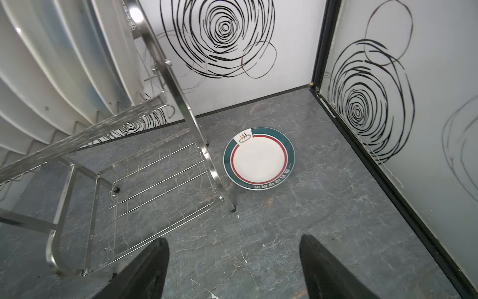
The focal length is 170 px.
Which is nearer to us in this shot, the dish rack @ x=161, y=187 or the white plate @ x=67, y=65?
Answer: white plate
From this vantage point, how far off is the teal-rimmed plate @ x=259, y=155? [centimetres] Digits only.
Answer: 48.9
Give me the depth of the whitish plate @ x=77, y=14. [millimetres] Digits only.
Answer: 136
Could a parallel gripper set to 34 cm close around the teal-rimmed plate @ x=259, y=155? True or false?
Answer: True
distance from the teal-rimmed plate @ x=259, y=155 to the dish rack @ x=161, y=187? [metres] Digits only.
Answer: 0.305
